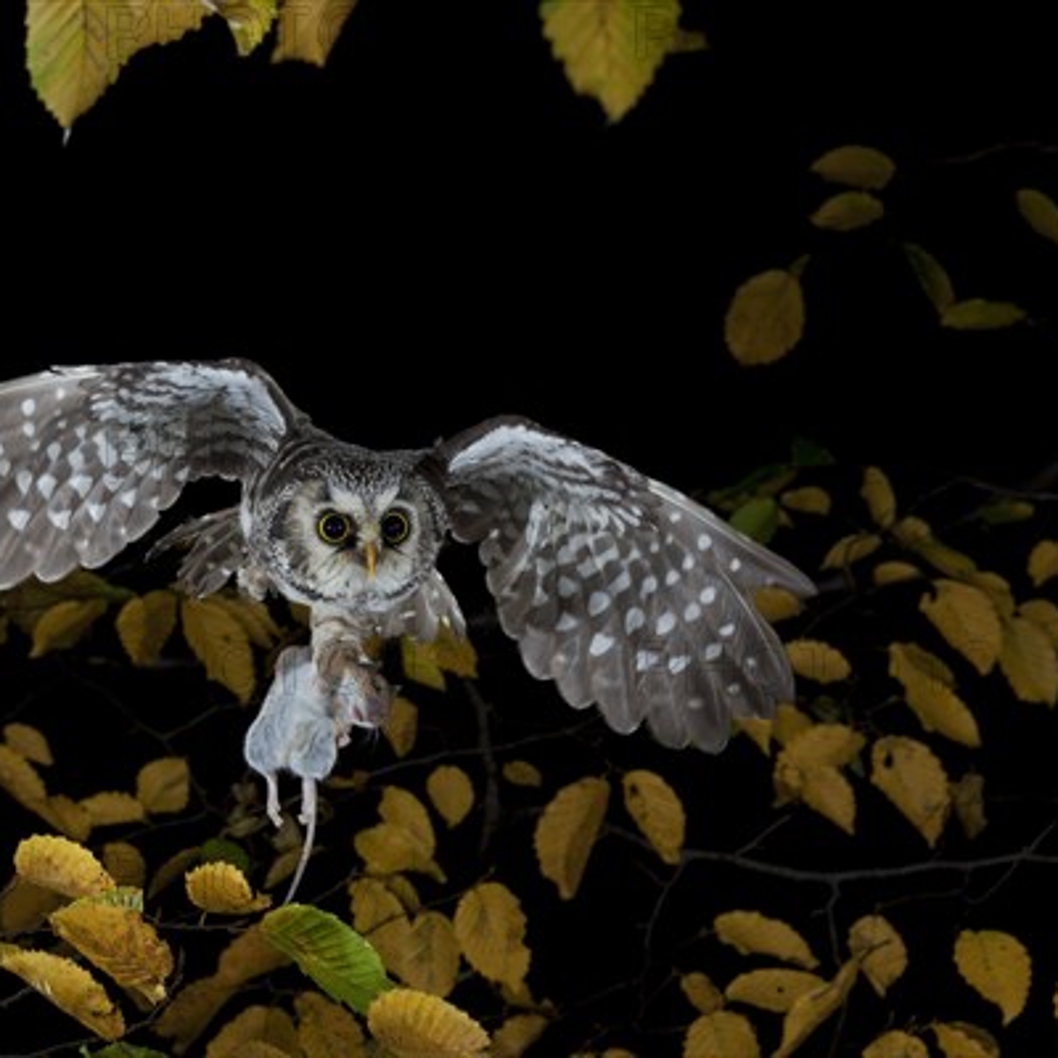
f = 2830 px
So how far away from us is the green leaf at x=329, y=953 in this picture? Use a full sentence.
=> Looking through the camera, the green leaf at x=329, y=953 is about 1.47 m away.
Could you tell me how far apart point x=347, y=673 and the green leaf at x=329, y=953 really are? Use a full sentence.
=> The estimated distance from the green leaf at x=329, y=953 to point x=347, y=673 is 0.17 m.
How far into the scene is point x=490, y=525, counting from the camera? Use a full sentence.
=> The camera depth at point x=490, y=525 is 1.57 m.
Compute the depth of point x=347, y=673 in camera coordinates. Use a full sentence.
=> Point x=347, y=673 is at a depth of 1.39 m.
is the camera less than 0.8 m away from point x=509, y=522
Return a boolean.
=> False
